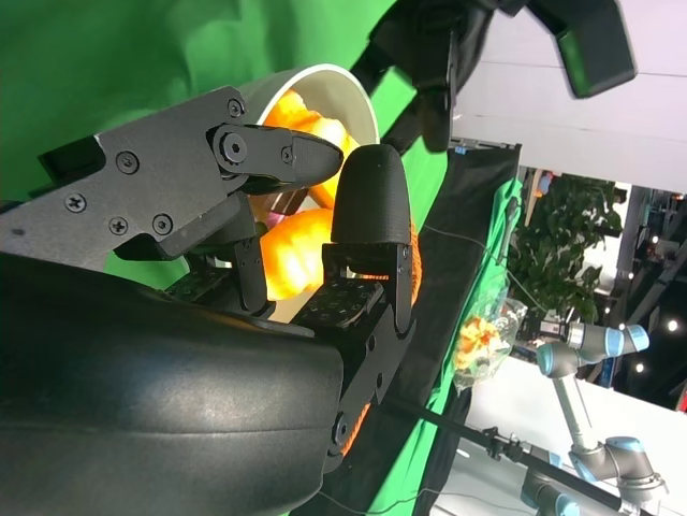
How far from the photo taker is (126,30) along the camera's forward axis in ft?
0.771

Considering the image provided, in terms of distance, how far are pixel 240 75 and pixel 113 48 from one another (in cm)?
10.3

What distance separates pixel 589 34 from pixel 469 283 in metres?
0.815

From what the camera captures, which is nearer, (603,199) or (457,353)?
(457,353)

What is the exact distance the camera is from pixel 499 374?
1892 mm

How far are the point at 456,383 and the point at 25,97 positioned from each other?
1.093 metres

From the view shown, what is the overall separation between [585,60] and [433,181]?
0.536 m

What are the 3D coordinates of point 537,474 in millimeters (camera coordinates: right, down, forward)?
(588, 681, 1288)

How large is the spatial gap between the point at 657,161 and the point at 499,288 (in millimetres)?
1783

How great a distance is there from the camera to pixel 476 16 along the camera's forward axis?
314mm

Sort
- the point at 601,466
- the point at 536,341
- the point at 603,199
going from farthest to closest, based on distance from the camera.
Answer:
the point at 603,199 → the point at 601,466 → the point at 536,341

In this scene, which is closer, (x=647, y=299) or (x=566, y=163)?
(x=566, y=163)

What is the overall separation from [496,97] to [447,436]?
188.3cm

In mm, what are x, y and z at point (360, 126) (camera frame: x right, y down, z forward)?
(9, -101, 322)

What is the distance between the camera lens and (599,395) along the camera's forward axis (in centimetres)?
172.6

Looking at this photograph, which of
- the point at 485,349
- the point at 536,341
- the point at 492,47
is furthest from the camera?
the point at 492,47

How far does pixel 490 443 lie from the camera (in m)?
0.839

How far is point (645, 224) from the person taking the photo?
4.539 m

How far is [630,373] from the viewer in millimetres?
4568

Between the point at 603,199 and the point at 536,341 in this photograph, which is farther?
the point at 603,199

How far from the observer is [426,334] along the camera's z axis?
3.310 ft

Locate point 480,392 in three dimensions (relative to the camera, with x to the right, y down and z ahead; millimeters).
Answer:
(589, 611, 1860)

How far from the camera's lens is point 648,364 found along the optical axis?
4.492 metres
